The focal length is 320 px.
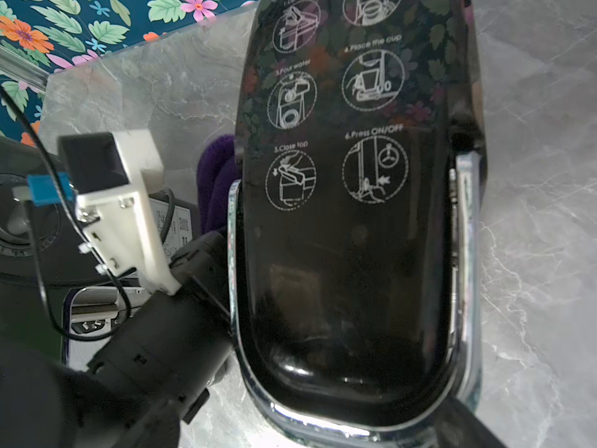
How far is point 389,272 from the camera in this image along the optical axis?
0.348 ft

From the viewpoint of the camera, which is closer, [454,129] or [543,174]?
[454,129]

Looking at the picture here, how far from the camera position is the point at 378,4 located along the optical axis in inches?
4.85

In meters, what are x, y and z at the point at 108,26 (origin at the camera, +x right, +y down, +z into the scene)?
(-0.342, -0.330, 0.586)

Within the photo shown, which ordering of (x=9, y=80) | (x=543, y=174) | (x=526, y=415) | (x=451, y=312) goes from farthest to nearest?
(x=9, y=80) → (x=543, y=174) → (x=526, y=415) → (x=451, y=312)

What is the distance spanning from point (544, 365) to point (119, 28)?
76.2 centimetres

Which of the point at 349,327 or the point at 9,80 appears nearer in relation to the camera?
the point at 349,327

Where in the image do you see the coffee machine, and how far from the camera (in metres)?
[345,254], 0.112 metres

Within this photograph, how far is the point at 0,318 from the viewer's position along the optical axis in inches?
7.85

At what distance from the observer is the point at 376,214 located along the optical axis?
10.8 centimetres

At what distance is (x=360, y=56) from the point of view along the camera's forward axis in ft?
0.397

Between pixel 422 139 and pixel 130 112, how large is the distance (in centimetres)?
59.9

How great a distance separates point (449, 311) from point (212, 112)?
46.4 centimetres

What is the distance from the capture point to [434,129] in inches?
4.19

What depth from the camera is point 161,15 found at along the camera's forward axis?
0.552 m

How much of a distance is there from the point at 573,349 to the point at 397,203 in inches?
10.55

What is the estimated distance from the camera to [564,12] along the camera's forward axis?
314 mm

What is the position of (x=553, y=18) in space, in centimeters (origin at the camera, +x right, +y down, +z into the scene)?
(24.9, -18.6, 31.7)
